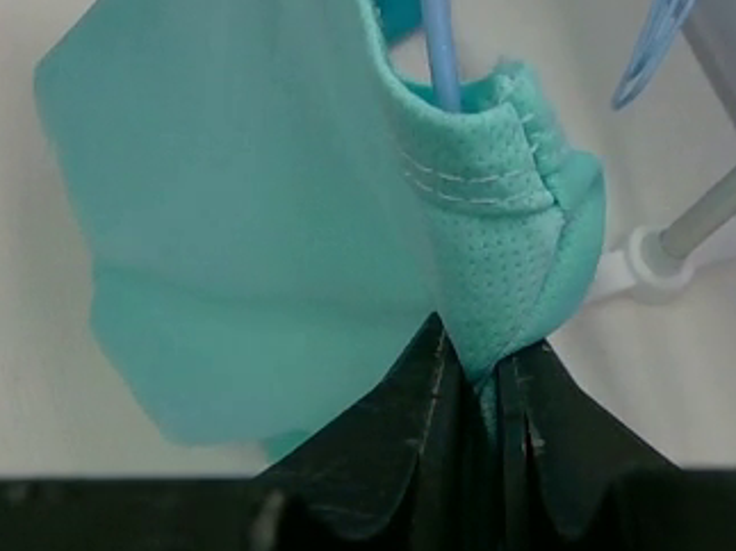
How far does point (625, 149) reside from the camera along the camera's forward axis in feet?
2.307

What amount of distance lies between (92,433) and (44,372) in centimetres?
4.6

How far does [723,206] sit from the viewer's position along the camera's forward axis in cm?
56.1

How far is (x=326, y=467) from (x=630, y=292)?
0.599 metres

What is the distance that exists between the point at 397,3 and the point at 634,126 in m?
0.217

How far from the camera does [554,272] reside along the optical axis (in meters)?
0.123

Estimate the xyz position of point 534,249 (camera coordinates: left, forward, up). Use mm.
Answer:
(-23, 121, 4)

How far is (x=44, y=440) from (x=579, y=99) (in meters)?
0.457

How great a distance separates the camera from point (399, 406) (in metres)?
0.103

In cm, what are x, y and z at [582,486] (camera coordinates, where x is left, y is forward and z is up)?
(-1.8, 7.7, -1.8)

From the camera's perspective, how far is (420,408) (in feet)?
0.338

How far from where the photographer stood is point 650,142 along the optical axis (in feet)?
2.335

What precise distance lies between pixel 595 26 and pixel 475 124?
2.216 feet

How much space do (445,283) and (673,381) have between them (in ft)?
1.852

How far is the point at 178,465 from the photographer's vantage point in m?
0.551

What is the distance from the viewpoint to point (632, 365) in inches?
25.23

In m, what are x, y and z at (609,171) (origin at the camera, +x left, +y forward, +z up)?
(-0.191, 0.692, 0.082)

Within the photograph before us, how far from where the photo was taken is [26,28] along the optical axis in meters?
0.621
